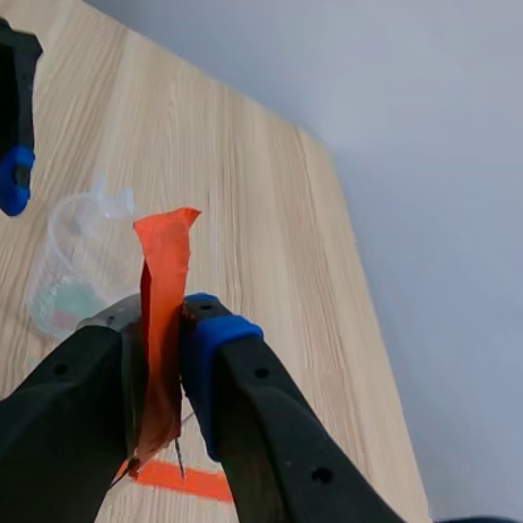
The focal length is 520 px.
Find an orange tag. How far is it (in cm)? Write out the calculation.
Pixel: (162, 233)
Edge pixels: (145, 462), (167, 214)
Apparent size = √((167 − 145)² + (462 − 214)²) = 249 px
Actual size ≈ 5.8 cm
Depth = focal length × actual size ÷ apparent size = 520 × 5.8 ÷ 249 = 12.1 cm
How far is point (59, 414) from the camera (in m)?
0.079
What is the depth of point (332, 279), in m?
0.671
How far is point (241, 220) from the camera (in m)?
0.631
